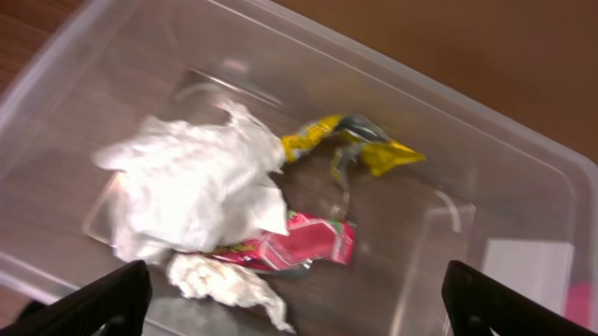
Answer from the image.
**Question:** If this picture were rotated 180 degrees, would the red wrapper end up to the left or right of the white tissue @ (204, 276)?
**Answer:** left

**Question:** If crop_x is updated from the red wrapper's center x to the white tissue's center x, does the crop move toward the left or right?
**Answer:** left

